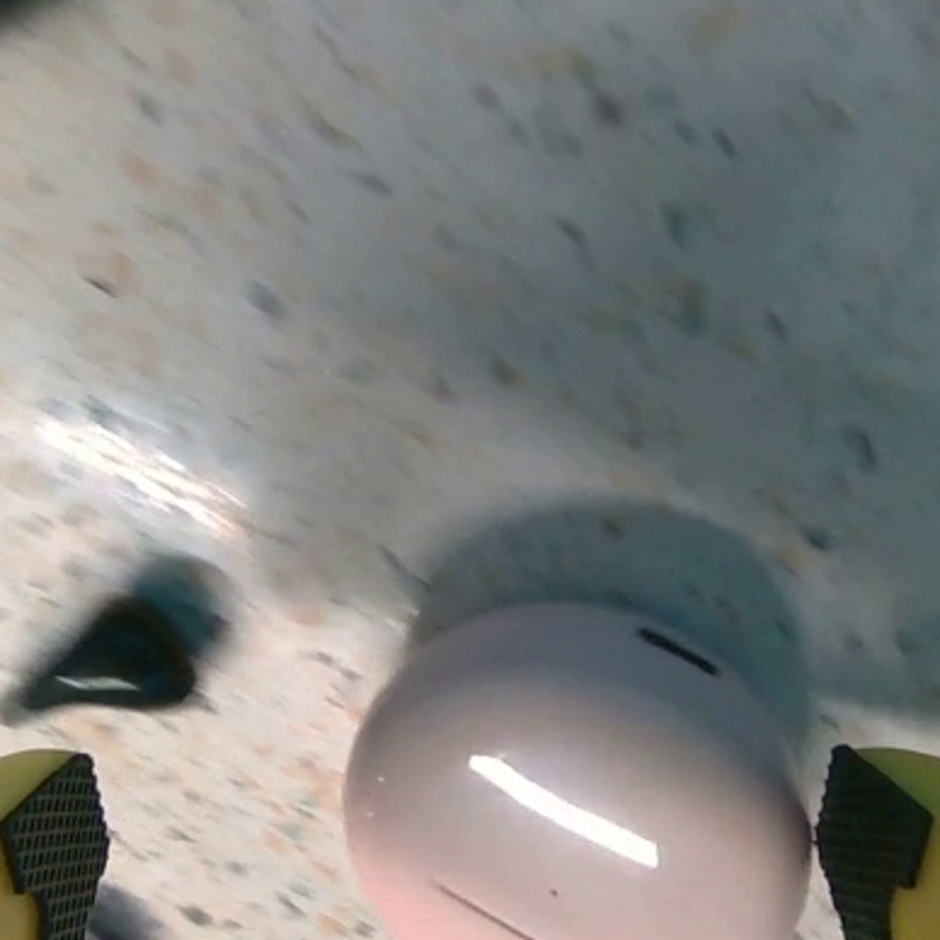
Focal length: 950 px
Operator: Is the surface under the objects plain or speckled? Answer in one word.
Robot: Speckled
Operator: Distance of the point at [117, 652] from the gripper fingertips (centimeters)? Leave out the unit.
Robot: 4.5
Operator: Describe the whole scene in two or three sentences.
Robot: A glossy, rounded, pale pink object with a short dark slot sits on a pale surface flecked with brown and grey, with a gripper jaw in yellow and black on either side. To its left is a smaller, shiny dark object with a tapered shape. Shadows fall across much of the surface, and a streak of light reflects off it on the left.
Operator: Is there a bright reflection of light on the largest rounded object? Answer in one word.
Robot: Yes
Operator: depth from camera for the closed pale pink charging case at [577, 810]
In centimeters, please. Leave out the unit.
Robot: 9.3
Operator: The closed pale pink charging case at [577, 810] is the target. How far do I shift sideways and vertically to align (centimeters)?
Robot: 1.2 right, 0.1 down
